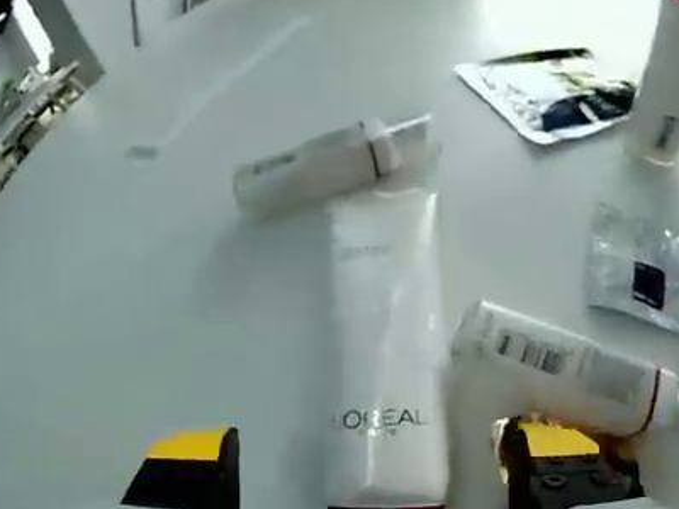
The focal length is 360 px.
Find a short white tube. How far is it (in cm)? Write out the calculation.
Position in the image: (328, 167)
Endpoints: (325, 134), (345, 194)
Size in pixels = sqrt((345 - 325)^2 + (194 - 134)^2) = 63 px
Physical size ≈ 3.6 cm
Distance = focal length * physical size / size in pixels = 360 * 3.6 / 63 = 20.6 cm
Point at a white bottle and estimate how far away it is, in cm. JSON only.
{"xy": [576, 362], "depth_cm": 10.8}
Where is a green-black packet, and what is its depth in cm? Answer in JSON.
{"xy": [550, 92], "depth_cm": 22.1}
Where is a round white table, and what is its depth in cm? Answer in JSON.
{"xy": [124, 301], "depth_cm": 20.1}
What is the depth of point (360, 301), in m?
0.147
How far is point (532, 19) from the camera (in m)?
0.308
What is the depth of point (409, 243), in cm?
16.5
